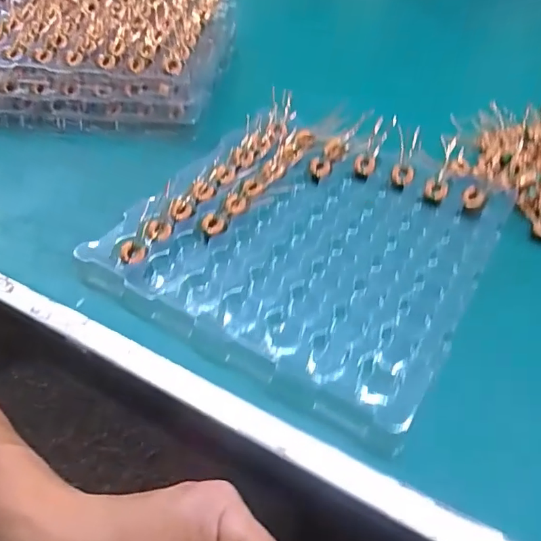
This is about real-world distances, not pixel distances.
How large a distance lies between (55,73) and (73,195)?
152mm

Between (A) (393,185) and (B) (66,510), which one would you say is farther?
(A) (393,185)

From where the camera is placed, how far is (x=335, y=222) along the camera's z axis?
0.431m

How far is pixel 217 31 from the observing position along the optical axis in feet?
1.902

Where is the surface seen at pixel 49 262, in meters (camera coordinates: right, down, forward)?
(-0.184, -0.006, 0.396)

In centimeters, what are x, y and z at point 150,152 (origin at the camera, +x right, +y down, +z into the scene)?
(-12.9, -12.7, 51.3)

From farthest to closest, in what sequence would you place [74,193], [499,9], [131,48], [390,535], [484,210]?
[499,9] → [131,48] → [74,193] → [484,210] → [390,535]

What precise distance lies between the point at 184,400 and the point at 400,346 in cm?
15.3

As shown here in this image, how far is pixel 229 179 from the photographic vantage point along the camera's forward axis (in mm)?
460

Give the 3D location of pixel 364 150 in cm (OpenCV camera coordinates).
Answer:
(9.6, -12.1, 48.2)

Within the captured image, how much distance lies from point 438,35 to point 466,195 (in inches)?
43.72

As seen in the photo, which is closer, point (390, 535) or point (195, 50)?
point (390, 535)

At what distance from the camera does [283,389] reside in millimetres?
316

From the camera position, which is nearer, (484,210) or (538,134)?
(484,210)

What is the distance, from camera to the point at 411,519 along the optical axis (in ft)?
0.875

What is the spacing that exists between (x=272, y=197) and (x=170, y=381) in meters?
0.197

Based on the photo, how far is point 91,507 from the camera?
235 millimetres

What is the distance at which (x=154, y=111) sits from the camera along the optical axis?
53.3 cm

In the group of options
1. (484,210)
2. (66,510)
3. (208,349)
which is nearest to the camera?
(66,510)

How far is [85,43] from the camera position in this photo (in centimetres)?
54.3

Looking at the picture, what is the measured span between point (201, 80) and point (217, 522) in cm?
48.4

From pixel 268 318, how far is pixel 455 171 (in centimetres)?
25.5

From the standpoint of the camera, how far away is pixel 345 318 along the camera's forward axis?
359 mm
